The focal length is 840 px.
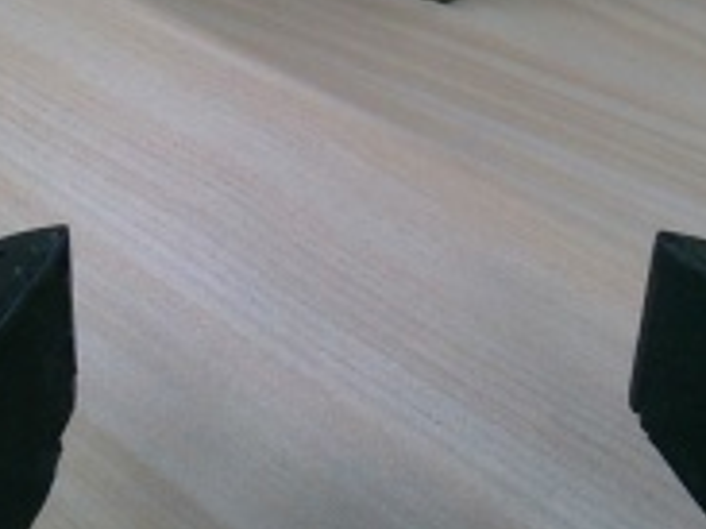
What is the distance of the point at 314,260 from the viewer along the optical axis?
157 millimetres

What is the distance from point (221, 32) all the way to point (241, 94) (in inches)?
0.82

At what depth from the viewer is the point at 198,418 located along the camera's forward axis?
0.455 ft

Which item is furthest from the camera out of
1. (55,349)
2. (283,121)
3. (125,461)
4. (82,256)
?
(283,121)

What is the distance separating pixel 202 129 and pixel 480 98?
60 mm

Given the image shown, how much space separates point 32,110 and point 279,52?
0.056m

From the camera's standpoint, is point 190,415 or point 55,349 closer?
point 55,349

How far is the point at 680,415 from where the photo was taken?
3.79 inches

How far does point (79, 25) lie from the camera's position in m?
0.190

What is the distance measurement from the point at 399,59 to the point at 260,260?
0.202 ft

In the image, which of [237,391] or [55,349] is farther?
[237,391]

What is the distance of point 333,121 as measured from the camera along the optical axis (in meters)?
0.177

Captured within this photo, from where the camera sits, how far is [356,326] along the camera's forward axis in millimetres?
150

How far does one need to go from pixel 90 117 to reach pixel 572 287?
10.4 centimetres

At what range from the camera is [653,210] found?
0.552ft

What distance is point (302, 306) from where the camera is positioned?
15.2cm

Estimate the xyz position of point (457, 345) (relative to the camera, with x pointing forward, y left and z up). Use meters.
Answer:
(0.149, -0.018, -0.014)

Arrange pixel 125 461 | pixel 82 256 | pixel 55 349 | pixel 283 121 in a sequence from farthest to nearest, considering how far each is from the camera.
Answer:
pixel 283 121 > pixel 82 256 > pixel 125 461 > pixel 55 349

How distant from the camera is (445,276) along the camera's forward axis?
157mm

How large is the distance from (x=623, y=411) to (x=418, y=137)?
67 millimetres

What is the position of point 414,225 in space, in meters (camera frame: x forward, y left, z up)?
(0.163, -0.011, 0.008)

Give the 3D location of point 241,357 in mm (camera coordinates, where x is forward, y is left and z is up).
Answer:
(145, 20, -16)

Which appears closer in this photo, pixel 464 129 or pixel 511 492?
pixel 511 492
